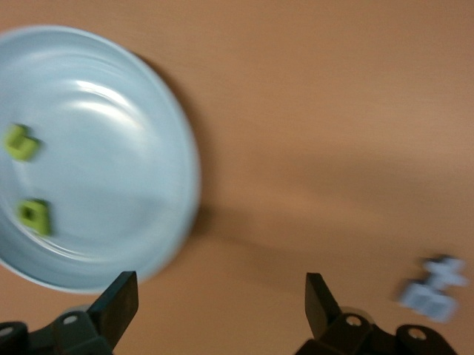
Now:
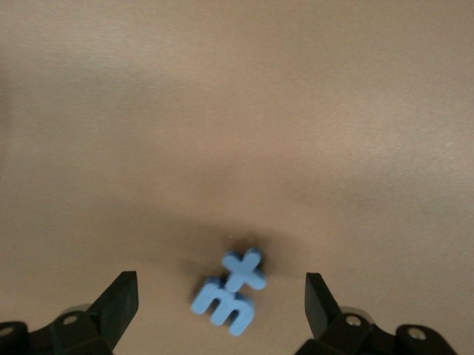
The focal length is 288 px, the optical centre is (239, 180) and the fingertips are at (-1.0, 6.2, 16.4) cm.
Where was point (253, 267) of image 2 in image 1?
[455, 269]
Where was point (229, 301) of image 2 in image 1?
[436, 296]
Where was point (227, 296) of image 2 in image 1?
[433, 293]
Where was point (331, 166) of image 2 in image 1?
out of view
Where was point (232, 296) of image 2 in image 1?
[437, 292]
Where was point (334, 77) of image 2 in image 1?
out of view
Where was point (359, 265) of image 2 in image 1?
out of view
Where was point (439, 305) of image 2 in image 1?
out of view
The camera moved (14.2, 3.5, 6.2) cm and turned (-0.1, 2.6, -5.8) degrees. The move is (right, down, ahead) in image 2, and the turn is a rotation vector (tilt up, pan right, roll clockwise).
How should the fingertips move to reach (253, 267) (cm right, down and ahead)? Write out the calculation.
Same point in image 1: (455, 269)
Lens distortion: small
Without the rotation = (455, 269) rotated by (0.1, -2.6, 5.8) degrees = (426, 286)
Parallax in x = 426 - 253 = 173 px
Pixels from centre = 426 - 239 = 187 px
Depth = (focal length * move right - pixels from centre * move ahead) / parallax = (288 * 14.2 - 187 * 6.2) / 173 = (4089.6 - 1159.4) / 173 = 2930.2 / 173 = 16.9 cm
Right of the camera = (x - centre x) * depth / focal length = (253 - 239) * 16.9 / 288 = 0.8 cm
Down from the camera = (y - centre y) * depth / focal length = (267 - 180) * 16.9 / 288 = 5.1 cm
From the fingertips = (right, down, depth) - fingertips = (0.8, 5.1, 16.9) - (-1.0, 6.2, 16.4) = (1.8, -1.1, 0.5) cm
Is that point where the fingertips would close? maybe
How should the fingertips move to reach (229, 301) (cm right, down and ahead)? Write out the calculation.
Same point in image 1: (436, 296)
Lens distortion: small
Without the rotation = (436, 296) rotated by (0.1, -2.6, 5.8) degrees = (405, 310)
Parallax in x = 405 - 229 = 176 px
Pixels from centre = 405 - 239 = 166 px
Depth = (focal length * move right - pixels from centre * move ahead) / parallax = (288 * 14.2 - 166 * 6.2) / 176 = (4089.6 - 1029.2) / 176 = 3060.4 / 176 = 17.4 cm
Right of the camera = (x - centre x) * depth / focal length = (229 - 239) * 17.4 / 288 = -0.6 cm
Down from the camera = (y - centre y) * depth / focal length = (301 - 180) * 17.4 / 288 = 7.3 cm
From the fingertips = (right, down, depth) - fingertips = (-0.6, 7.3, 17.4) - (-1.0, 6.2, 16.4) = (0.4, 1.1, 1.0) cm
Is that point where the fingertips would close? maybe
